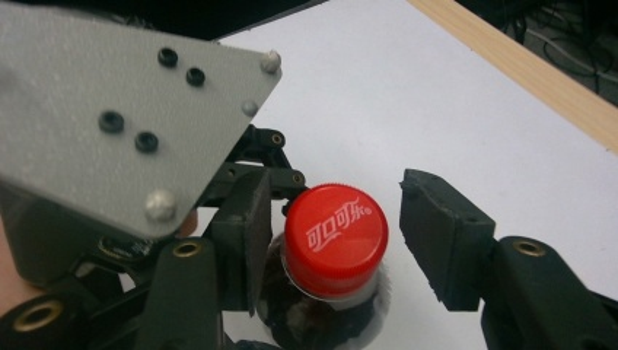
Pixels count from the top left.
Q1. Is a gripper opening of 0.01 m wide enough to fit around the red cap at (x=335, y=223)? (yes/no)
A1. No

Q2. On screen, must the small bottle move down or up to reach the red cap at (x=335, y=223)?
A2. Up

